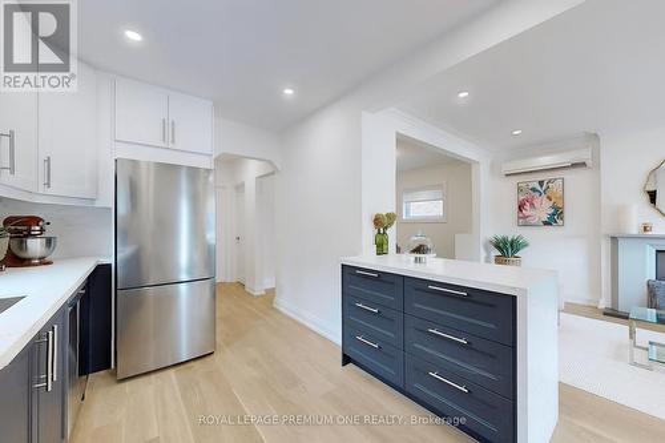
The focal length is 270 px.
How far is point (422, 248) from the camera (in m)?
2.264
